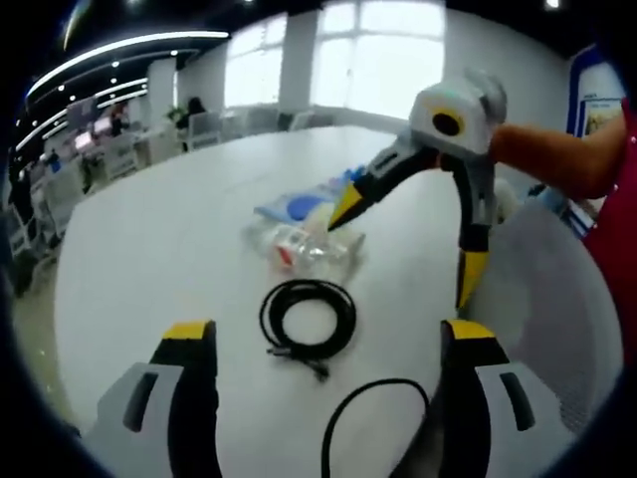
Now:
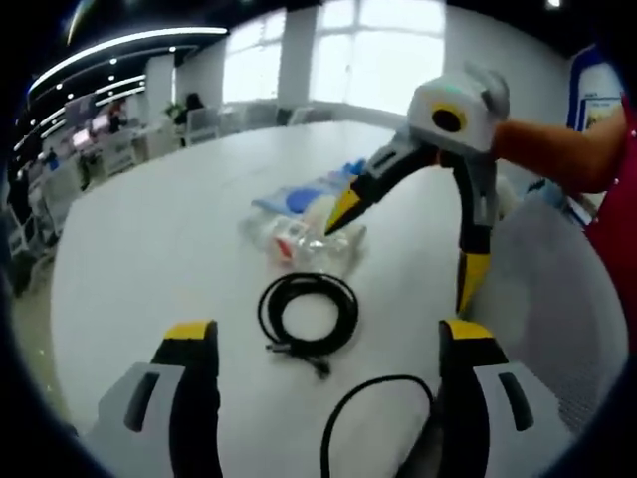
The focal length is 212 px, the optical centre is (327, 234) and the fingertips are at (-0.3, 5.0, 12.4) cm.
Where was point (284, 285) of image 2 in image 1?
[284, 291]
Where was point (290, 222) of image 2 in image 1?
[291, 230]
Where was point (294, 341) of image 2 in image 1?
[295, 346]
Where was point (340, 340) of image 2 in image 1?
[339, 344]
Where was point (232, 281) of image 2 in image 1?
[234, 287]
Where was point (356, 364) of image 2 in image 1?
[355, 368]
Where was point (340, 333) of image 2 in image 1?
[339, 337]
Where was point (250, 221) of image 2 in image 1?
[252, 228]
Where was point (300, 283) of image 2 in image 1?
[300, 289]
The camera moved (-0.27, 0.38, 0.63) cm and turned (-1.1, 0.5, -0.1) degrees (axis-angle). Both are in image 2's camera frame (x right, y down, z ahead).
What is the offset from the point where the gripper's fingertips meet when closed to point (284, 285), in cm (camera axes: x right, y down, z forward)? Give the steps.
Same point in image 1: (284, 291)
Lens distortion: small
Without the rotation = (284, 291) rotated by (1.1, -0.5, 0.1) degrees = (282, 287)
Disparity in x = 282 - 284 = -2 px, too small to triangulate
Estimated depth ≈ 25.0 cm
Right of the camera ≈ -5.2 cm
Down from the camera ≈ 6.2 cm
Offset = (right, down, depth) - fingertips = (-5.2, 6.2, 25.0) - (-0.3, 5.0, 12.4) = (-4.9, 1.2, 12.6) cm
Between the fingers? no
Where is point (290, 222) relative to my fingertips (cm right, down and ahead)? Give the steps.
Same point in image 1: (291, 230)
Lens distortion: small
Without the rotation = (291, 230) rotated by (1.1, -0.5, 0.1) degrees = (289, 226)
Disparity in y = 226 - 222 = 4 px, too small to triangulate
Estimated depth ≈ 28.2 cm
Right of the camera = (x - centre x) · depth / focal length = (290 - 327) · 28.2 / 212 = -4.9 cm
Down from the camera = (y - centre y) · depth / focal length = (222 - 234) · 28.2 / 212 = -1.6 cm
Offset = (right, down, depth) - fingertips = (-4.9, -1.6, 28.2) - (-0.3, 5.0, 12.4) = (-4.6, -6.6, 15.8) cm
Between the fingers? no
